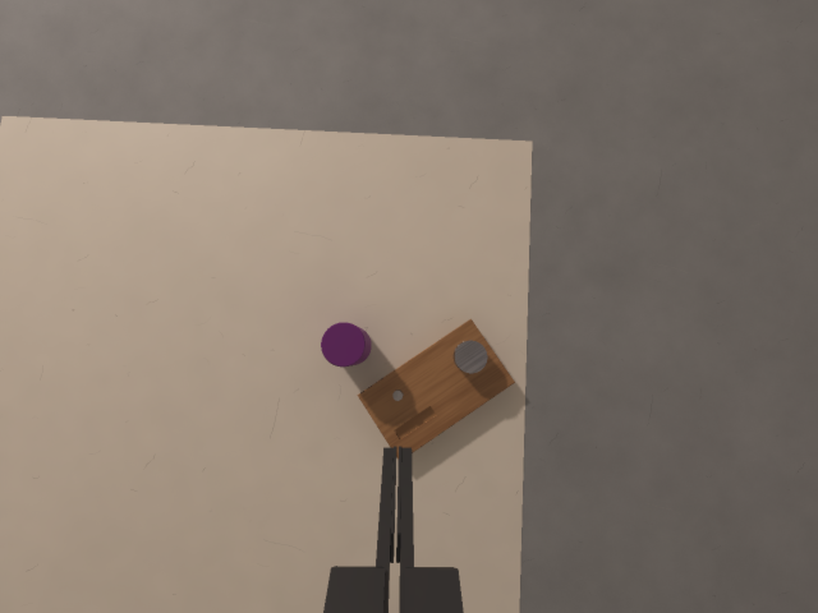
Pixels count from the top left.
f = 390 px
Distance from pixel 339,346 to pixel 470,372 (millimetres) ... 93 mm
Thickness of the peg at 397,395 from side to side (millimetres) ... 7 mm
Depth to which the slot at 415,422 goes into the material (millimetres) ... 3 mm
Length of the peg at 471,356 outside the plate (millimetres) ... 12 mm
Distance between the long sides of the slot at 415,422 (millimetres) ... 8 mm
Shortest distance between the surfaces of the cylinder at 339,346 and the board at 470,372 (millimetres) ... 18 mm
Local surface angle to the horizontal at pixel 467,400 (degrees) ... 0 degrees
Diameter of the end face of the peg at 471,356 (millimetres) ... 23 mm
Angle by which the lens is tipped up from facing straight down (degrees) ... 7 degrees
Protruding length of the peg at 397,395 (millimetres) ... 9 mm
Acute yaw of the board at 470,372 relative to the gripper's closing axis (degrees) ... 35 degrees
